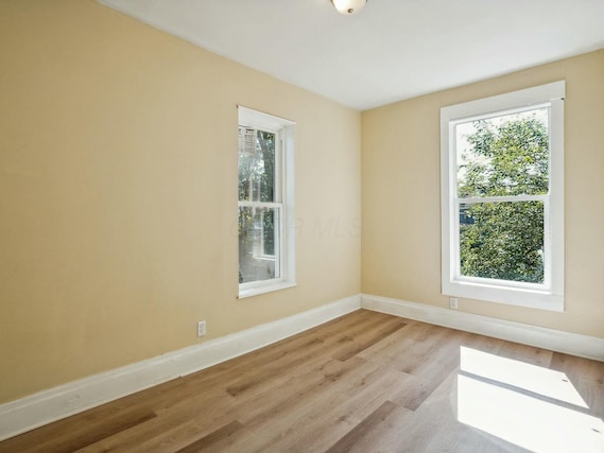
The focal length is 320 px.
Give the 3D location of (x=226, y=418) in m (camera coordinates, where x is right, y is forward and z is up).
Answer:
(-0.46, 1.97, -1.18)

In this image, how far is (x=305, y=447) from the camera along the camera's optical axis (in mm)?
1721

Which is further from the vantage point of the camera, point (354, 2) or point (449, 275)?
point (449, 275)

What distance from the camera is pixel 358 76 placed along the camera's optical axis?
3257 millimetres

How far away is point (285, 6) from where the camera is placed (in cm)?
216

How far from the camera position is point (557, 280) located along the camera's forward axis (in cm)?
297

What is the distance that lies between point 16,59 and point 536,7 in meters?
3.26

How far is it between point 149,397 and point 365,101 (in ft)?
12.2

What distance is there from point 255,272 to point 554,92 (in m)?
3.21

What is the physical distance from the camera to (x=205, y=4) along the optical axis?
2.13 m

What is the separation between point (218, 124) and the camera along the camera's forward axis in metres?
2.75

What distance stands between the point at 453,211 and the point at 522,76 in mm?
1424

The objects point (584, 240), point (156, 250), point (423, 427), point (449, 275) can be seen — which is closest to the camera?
point (423, 427)

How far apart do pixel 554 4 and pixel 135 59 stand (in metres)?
2.87

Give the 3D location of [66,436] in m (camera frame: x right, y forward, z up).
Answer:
(-1.32, 1.78, -1.17)

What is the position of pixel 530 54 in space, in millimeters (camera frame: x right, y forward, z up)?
(1968, 2825, 1484)

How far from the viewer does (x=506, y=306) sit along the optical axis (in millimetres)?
3253

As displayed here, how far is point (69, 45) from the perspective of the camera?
6.50 ft

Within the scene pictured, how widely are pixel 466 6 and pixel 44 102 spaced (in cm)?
274

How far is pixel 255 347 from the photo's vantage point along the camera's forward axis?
3.02 metres

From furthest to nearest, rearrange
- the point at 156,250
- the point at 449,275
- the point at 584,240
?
the point at 449,275, the point at 584,240, the point at 156,250

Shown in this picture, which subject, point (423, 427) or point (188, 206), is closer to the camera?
point (423, 427)
